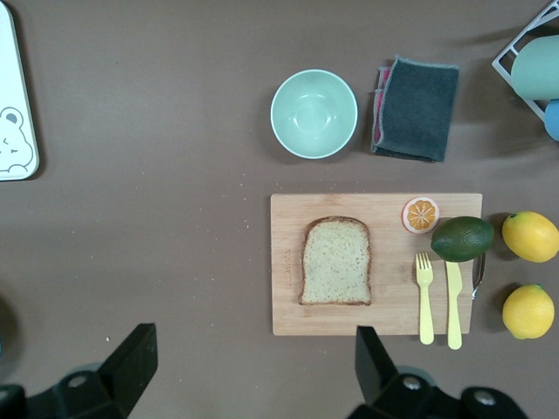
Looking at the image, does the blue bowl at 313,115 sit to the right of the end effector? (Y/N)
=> Y.
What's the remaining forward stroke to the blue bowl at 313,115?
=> To be level with the blue bowl at 313,115, the gripper must still advance 0.362m.
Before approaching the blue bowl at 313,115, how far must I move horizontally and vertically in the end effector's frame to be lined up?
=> To line the gripper up with the blue bowl at 313,115 in its own frame, it should move 0.061m right and 0.162m up.
